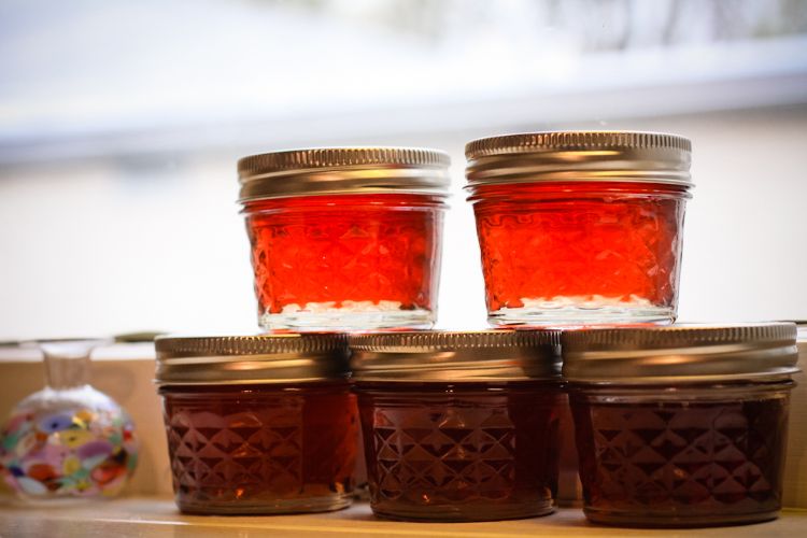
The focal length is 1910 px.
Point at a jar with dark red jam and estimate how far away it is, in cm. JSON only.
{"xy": [680, 422], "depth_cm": 58.1}
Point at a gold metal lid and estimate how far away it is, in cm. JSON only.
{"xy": [679, 353], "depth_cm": 58.6}
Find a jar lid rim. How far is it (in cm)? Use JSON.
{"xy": [579, 158], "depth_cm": 61.3}
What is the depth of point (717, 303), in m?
0.733
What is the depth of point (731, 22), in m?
0.717
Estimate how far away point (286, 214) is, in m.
0.651
